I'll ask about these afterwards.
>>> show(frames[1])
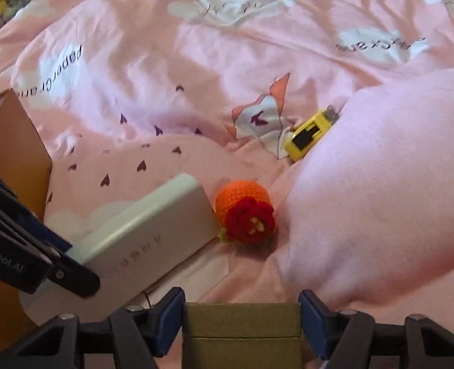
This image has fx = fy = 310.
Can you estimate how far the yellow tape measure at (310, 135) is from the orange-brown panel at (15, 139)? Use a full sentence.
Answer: The Euclidean distance from the orange-brown panel at (15, 139) to the yellow tape measure at (310, 135) measures 289mm.
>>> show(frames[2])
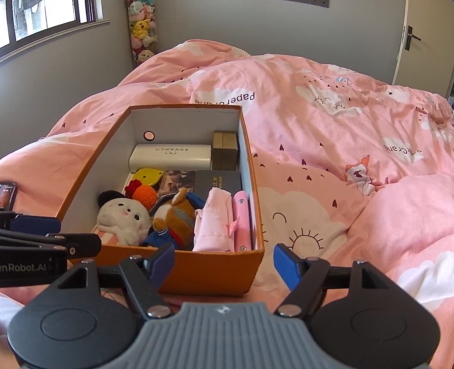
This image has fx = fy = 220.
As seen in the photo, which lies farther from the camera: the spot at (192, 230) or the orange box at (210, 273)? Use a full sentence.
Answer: In this photo, of the spot at (192, 230) and the orange box at (210, 273), the more distant one is the spot at (192, 230).
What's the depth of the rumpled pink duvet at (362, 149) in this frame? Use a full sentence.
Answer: The distance from the camera to the rumpled pink duvet at (362, 149) is 450mm.
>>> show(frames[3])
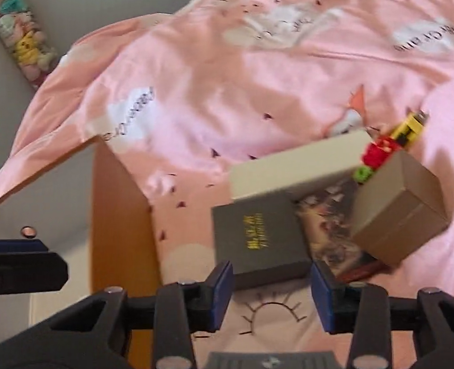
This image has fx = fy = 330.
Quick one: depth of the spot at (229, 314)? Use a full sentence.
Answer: From the lens, the spot at (229, 314) is about 276mm away.
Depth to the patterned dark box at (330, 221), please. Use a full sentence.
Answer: Relative to the camera, the patterned dark box at (330, 221) sits at a depth of 275mm.
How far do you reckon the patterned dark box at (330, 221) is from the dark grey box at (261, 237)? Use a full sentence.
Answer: The patterned dark box at (330, 221) and the dark grey box at (261, 237) sit about 61mm from each other.
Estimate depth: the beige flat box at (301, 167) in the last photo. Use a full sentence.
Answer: The beige flat box at (301, 167) in the last photo is at a depth of 320mm.
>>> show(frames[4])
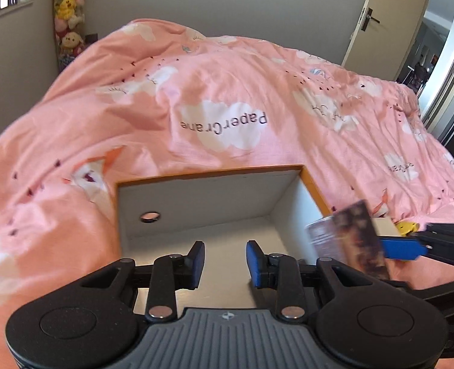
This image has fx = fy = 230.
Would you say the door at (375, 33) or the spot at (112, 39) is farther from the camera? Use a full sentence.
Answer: Seen from the camera, of the door at (375, 33) and the spot at (112, 39) the further one is the door at (375, 33).
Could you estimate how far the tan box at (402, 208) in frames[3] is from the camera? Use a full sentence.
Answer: The tan box at (402, 208) in frames[3] sits 193mm from the camera.
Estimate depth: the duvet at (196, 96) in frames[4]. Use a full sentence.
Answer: The distance between the lens and the duvet at (196, 96) in frames[4] is 430mm.
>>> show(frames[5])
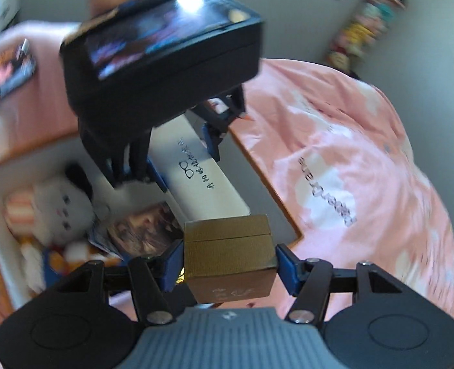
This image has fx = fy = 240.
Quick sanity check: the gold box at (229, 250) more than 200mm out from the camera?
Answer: No.
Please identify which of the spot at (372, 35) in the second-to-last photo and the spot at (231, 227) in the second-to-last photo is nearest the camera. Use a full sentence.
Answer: From the camera's viewpoint, the closer of the spot at (372, 35) in the second-to-last photo and the spot at (231, 227) in the second-to-last photo is the spot at (231, 227) in the second-to-last photo.
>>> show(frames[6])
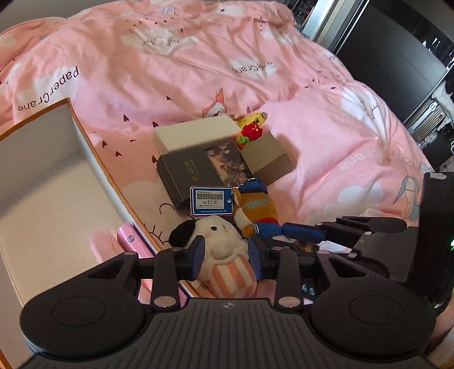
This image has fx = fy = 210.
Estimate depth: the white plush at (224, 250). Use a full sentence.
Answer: The white plush at (224, 250) sits 229mm from the camera.
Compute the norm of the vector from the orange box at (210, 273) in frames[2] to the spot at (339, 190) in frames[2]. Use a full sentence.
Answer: As the crow flies, the orange box at (210, 273) in frames[2] to the spot at (339, 190) in frames[2] is 289mm.
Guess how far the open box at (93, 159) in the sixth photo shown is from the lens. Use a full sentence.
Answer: The depth of the open box at (93, 159) in the sixth photo shown is 192mm.
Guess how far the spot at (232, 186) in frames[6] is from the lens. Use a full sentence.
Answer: The camera is separated from the spot at (232, 186) in frames[6] by 323mm.
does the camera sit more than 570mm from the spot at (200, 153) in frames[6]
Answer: No.
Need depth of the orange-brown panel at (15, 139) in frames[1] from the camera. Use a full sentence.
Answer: The scene depth at the orange-brown panel at (15, 139) in frames[1] is 274mm.
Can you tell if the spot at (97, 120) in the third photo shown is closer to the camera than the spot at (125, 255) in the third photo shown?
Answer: No.
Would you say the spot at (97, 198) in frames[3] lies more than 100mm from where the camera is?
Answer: Yes.
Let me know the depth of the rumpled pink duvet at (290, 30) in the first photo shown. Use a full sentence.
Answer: From where the picture was taken, the rumpled pink duvet at (290, 30) in the first photo shown is about 435mm away.
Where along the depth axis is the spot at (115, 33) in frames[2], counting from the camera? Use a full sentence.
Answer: The distance between the lens and the spot at (115, 33) in frames[2] is 1511mm.
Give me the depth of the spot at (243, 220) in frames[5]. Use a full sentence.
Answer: The spot at (243, 220) in frames[5] has a depth from the camera of 139mm.
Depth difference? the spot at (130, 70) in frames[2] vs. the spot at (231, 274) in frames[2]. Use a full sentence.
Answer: From the camera, the spot at (130, 70) in frames[2] is more distant than the spot at (231, 274) in frames[2] by 1745mm.
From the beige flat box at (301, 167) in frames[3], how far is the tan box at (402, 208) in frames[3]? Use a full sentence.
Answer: The segment joining the beige flat box at (301, 167) in frames[3] and the tan box at (402, 208) in frames[3] has a length of 136mm.
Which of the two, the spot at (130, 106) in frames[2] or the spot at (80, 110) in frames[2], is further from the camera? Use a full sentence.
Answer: Of the spot at (130, 106) in frames[2] and the spot at (80, 110) in frames[2], the more distant from the viewpoint is the spot at (80, 110) in frames[2].
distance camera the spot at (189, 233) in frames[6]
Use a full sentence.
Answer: The spot at (189, 233) in frames[6] is at a depth of 239mm.
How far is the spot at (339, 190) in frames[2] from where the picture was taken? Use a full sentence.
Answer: Looking through the camera, the spot at (339, 190) in frames[2] is about 371mm away.
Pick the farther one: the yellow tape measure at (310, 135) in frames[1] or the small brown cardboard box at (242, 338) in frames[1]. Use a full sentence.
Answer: Depth comparison of the yellow tape measure at (310, 135) in frames[1] and the small brown cardboard box at (242, 338) in frames[1]: the farther is the yellow tape measure.
